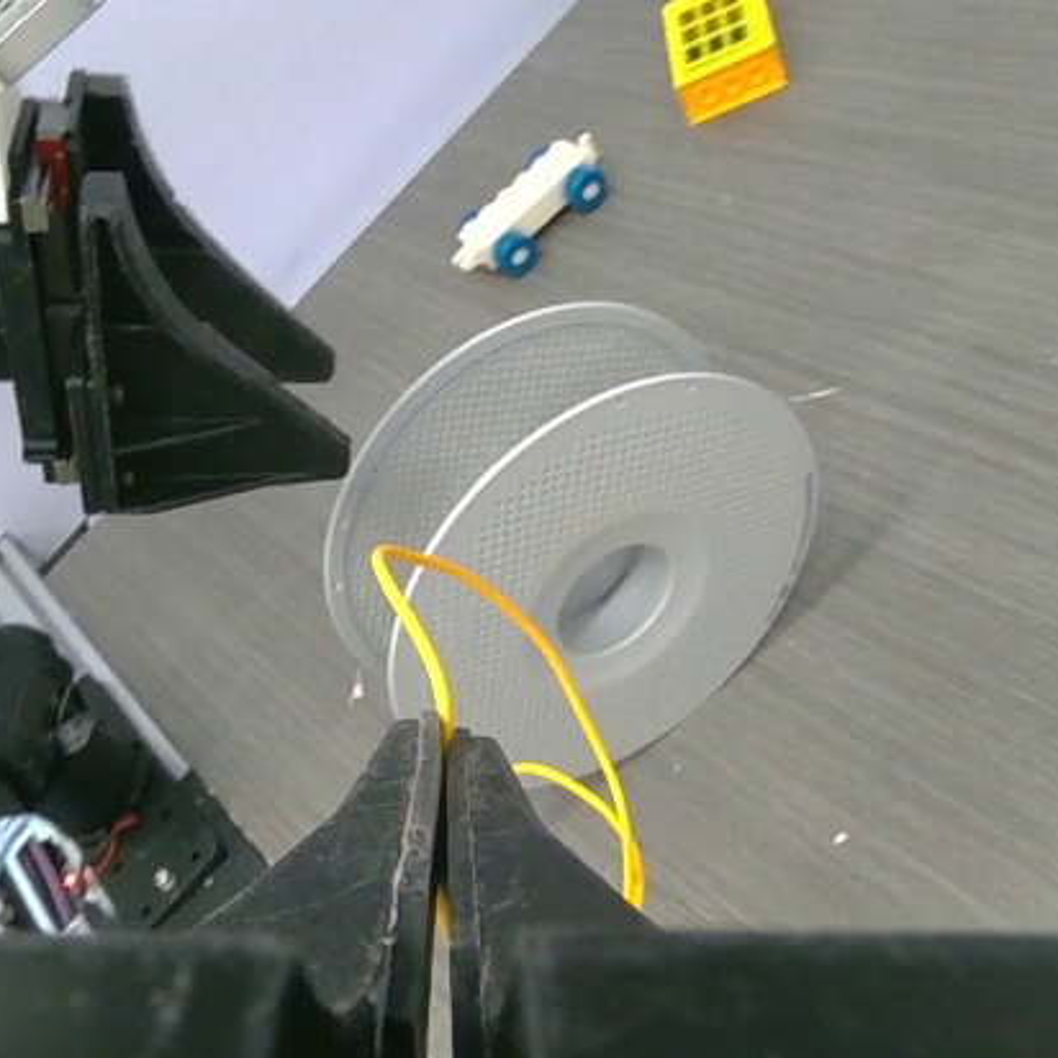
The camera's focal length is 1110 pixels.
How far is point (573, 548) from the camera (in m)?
0.406
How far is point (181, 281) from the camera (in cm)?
37.3
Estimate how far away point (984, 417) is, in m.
0.522
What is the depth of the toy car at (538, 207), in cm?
71.8
